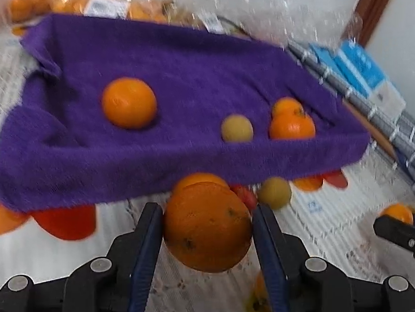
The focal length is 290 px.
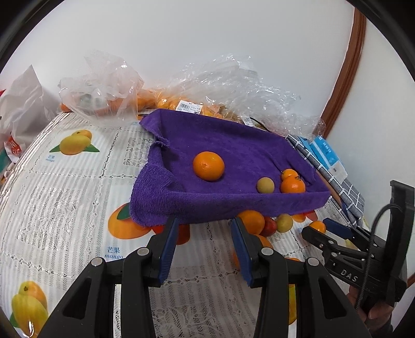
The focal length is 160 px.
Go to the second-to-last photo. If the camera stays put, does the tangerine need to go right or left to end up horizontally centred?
right
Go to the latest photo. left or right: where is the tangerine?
right
